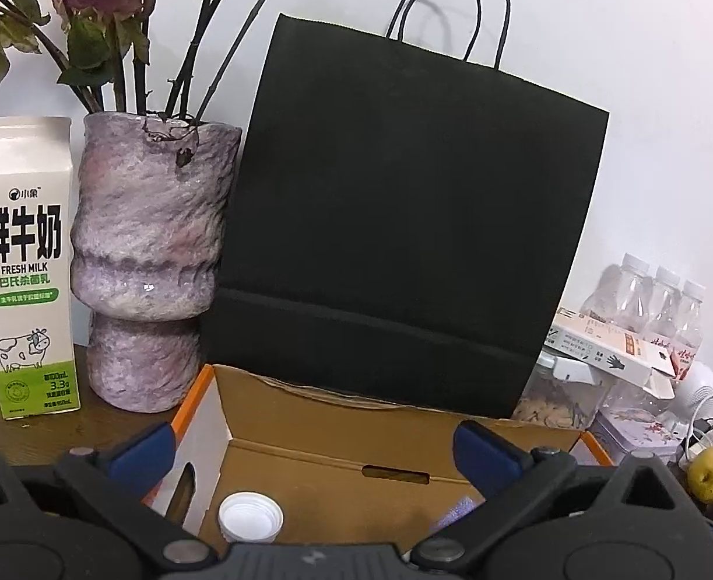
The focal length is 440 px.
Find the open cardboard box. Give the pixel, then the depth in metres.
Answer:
[347, 425], 0.315 metres

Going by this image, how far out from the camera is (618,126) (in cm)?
38.2

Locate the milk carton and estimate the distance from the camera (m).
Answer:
(26, 267), 0.234 m

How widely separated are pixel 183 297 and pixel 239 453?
126mm

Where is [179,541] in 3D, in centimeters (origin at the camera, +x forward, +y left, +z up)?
(5.7, 2.8, -4.0)

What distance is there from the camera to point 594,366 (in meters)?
0.331

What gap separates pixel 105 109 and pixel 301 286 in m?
0.195

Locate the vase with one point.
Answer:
(148,261)

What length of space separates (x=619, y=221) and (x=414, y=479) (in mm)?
346

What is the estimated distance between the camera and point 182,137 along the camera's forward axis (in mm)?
247

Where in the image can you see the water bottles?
(661, 302)

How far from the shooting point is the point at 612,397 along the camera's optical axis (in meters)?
0.408

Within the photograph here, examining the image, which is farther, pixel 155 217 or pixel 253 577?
pixel 155 217

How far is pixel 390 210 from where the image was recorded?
28.8 centimetres

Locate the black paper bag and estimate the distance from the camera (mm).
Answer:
(405, 232), 292 mm

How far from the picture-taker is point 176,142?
25.3 centimetres

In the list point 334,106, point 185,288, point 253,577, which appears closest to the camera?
point 253,577

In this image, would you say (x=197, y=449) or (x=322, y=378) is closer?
(x=197, y=449)

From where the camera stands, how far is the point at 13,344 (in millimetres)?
241

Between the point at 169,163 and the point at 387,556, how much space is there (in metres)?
0.266

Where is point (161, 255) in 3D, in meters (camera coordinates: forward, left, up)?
(0.271, 0.131, 0.025)

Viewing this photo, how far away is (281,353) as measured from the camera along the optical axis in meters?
0.309
